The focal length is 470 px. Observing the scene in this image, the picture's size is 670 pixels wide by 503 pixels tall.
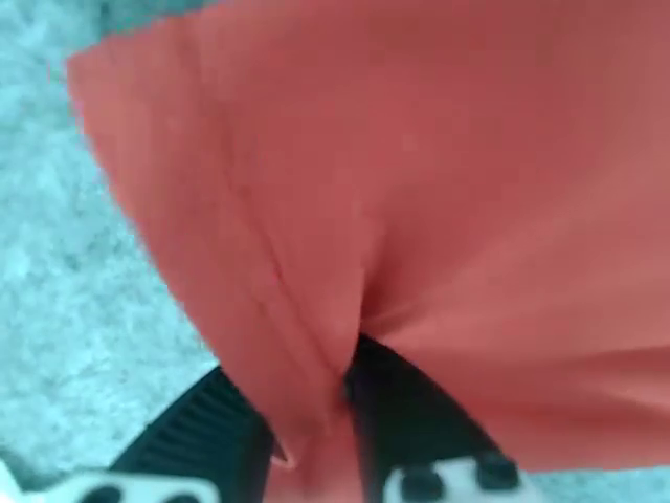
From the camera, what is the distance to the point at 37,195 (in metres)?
0.087

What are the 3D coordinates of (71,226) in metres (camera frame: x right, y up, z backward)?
(-0.050, 0.005, -0.091)

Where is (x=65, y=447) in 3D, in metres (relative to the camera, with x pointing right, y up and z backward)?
(-0.074, -0.054, -0.130)

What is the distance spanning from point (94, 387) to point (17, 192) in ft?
0.175

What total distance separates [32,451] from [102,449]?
1.8 centimetres

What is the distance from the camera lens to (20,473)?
5.32 inches

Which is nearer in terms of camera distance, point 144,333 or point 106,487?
point 106,487

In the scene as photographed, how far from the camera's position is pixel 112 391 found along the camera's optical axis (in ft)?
0.388

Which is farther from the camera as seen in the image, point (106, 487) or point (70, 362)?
point (70, 362)

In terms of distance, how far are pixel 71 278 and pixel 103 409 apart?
4.3 centimetres

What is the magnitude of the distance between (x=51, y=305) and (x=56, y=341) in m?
0.011

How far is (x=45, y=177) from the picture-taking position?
85mm

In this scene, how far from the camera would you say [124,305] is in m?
0.103

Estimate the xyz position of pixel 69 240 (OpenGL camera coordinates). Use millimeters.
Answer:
(-52, 2, -93)

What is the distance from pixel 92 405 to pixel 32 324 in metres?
0.029

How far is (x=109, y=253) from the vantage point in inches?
3.78

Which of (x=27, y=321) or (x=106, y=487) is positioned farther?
(x=27, y=321)

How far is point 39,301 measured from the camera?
0.328 ft

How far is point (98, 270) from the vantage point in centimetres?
9.8

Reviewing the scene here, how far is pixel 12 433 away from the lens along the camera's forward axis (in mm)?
124
